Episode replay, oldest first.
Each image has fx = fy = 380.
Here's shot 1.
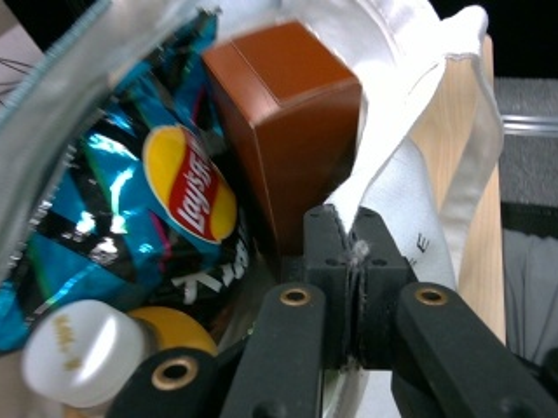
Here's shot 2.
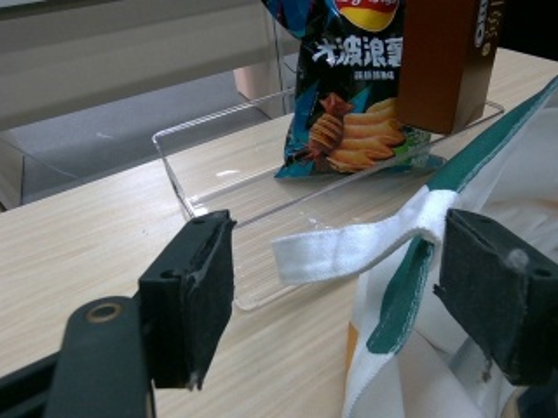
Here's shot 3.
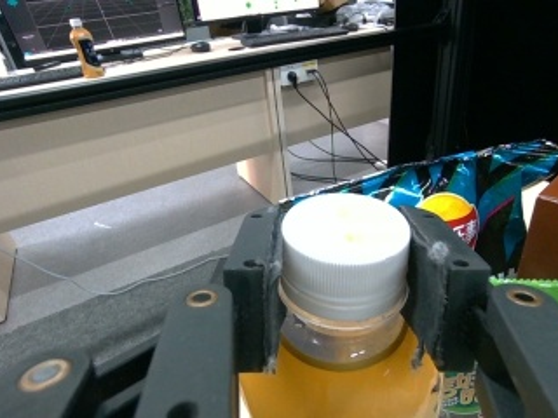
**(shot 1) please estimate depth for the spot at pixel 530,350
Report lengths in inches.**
Maybe 11.9 inches.

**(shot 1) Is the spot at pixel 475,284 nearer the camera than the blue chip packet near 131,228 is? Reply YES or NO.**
NO

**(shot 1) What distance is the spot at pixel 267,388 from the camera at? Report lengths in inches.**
Roughly 2.0 inches.

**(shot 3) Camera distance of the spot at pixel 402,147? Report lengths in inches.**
Its depth is about 55.7 inches.

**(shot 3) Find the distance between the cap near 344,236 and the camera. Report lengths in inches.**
Around 3.0 inches.

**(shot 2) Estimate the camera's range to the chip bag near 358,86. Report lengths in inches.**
I'd say 11.8 inches.

